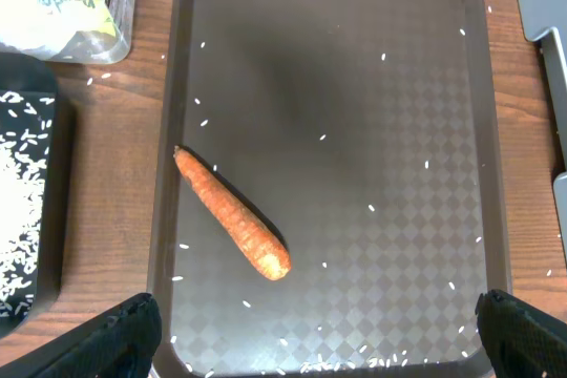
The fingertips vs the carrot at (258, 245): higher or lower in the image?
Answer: The fingertips are lower in the image.
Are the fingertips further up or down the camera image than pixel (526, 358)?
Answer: The fingertips are further up in the camera image.
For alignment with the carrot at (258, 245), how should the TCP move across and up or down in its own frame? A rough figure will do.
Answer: Move 4 cm left and 7 cm down.
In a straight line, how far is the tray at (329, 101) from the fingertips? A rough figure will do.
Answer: Close to 24 cm.
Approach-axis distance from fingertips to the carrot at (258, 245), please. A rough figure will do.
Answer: 14 cm from the fingertips.
